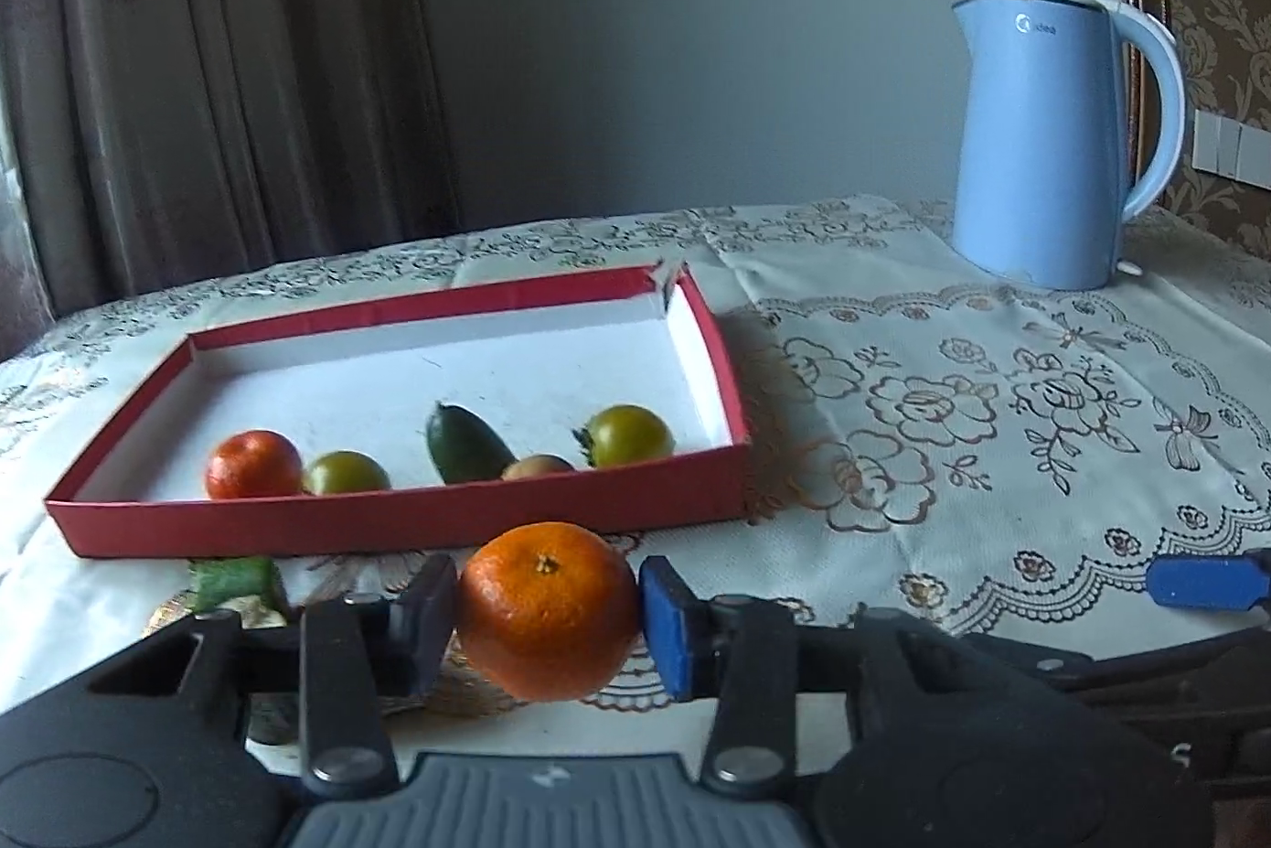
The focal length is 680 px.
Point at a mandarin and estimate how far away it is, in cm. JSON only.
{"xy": [548, 620], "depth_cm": 12.6}
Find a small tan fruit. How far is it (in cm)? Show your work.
Position in the image: (536, 467)
Edges: (505, 470), (567, 461)
Apparent size = √((567 - 505)² + (470 - 461)²) = 63 px
Physical size ≈ 2.4 cm
Distance = focal length · physical size / apparent size = 680 · 2.4 / 63 = 25.9 cm
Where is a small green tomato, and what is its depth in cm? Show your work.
Position in the image: (347, 472)
Edges: (305, 475), (383, 469)
Apparent size = √((383 - 305)² + (475 - 469)²) = 78 px
Physical size ≈ 3.2 cm
Distance = focal length · physical size / apparent size = 680 · 3.2 / 78 = 27.9 cm
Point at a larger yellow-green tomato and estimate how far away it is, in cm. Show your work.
Position in the image: (628, 435)
Edges: (579, 444), (667, 425)
Apparent size = √((667 - 579)² + (444 - 425)²) = 90 px
Physical size ≈ 3.6 cm
Distance = focal length · physical size / apparent size = 680 · 3.6 / 90 = 27.2 cm
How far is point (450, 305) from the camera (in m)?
0.41
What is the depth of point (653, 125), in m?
1.12
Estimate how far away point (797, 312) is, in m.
0.41
